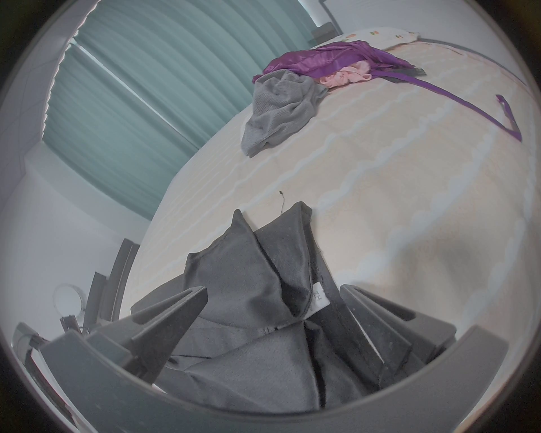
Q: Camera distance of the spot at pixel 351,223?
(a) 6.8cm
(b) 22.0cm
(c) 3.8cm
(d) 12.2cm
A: (d) 12.2cm
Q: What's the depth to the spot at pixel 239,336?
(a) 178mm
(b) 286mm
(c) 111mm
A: (c) 111mm
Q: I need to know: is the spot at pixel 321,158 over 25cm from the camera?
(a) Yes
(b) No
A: (b) No
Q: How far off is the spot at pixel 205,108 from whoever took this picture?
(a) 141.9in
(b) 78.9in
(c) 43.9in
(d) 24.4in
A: (c) 43.9in
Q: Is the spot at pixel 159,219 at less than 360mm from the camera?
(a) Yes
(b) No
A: (b) No
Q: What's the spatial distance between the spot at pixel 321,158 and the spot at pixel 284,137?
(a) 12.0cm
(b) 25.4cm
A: (a) 12.0cm
